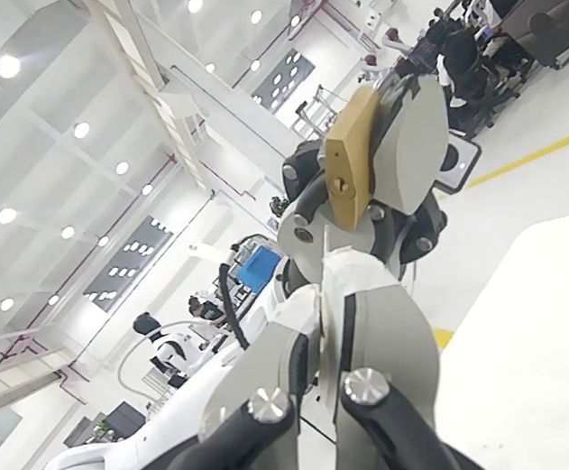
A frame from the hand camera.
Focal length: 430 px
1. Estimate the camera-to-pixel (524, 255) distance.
around 64.7 cm
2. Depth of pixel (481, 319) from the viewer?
around 62.8 cm
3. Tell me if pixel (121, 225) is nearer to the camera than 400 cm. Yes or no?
no
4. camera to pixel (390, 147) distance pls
around 16.5 cm
